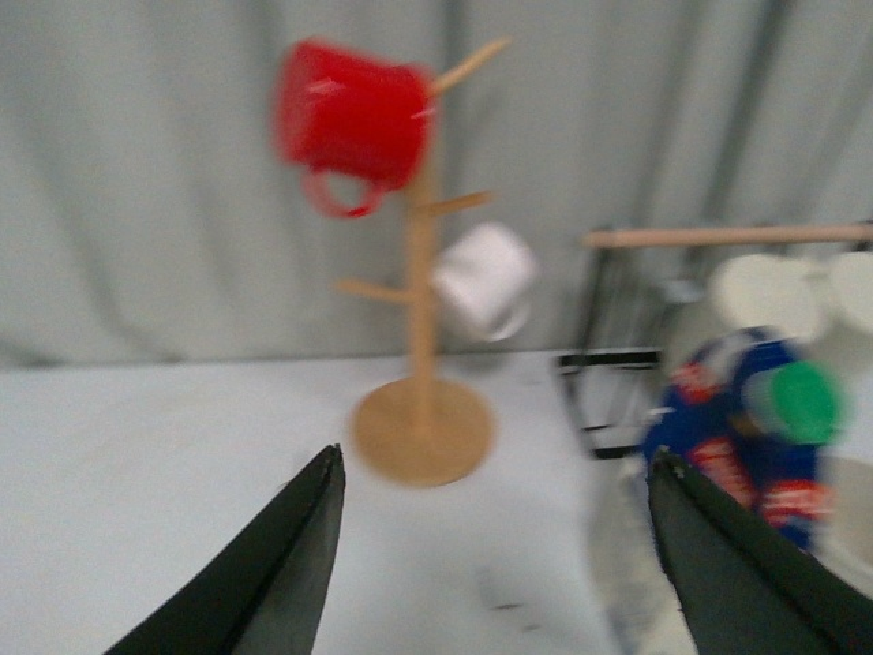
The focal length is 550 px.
(1) Report the milk seen at 793,460's offset above or below the gripper's aim line in the gripper's own frame.
Solution: Down: 8.6 centimeters.
(2) How far forward until the jaws are level with the wooden mug tree seen at 423,382?
Solution: About 28.6 centimeters.
(3) Along the gripper's pointing direction, how far is the fingertip plane from the milk seen at 793,460?
Solution: About 8.9 centimeters.
(4) Give the horizontal offset in the image from the fingertips to the milk seen at 793,460.
Solution: Right: 13.8 centimeters.
(5) what's the side-to-side gap from the fingers to the wooden mug tree seen at 423,382
Solution: Left: 1.9 centimeters.
